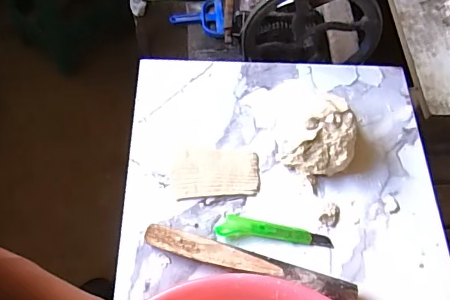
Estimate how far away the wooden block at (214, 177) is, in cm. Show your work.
Edges: (168, 176), (259, 171)
True span across the line of sight ≈ 14.7 cm
Apparent span = √((259 - 168)² + (176 - 171)²) = 91 px
Focal length ≈ 440 px
Depth = focal length · true span / apparent span = 440 · 14.7 / 91 = 71.1 cm
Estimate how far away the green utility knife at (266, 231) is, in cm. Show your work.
Edges: (214, 228), (327, 236)
True span across the line of sight ≈ 17.2 cm
Apparent span = √((327 - 214)² + (236 - 228)²) = 113 px
Depth = focal length · true span / apparent span = 440 · 17.2 / 113 = 67.0 cm
